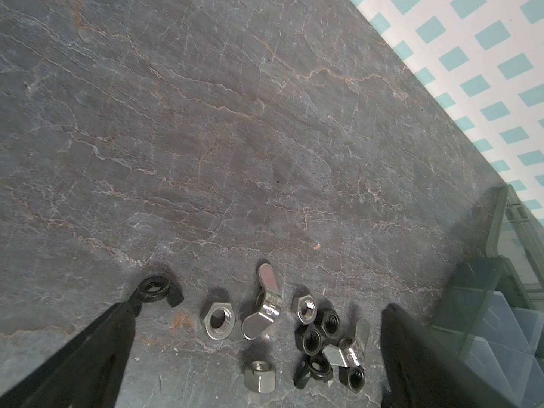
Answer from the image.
**Where would you grab the black wing nut @ (156, 290), its left or right side, to pull it out toward the nearest side edge of the image?
[a] right
[b] left**
b

**If sunlight bounced off a mirror at the silver wing nut @ (262, 309) and landed on the black wing nut @ (156, 290), which way in the frame would the reflected light travel, right or left?
[a] left
[b] right**
a

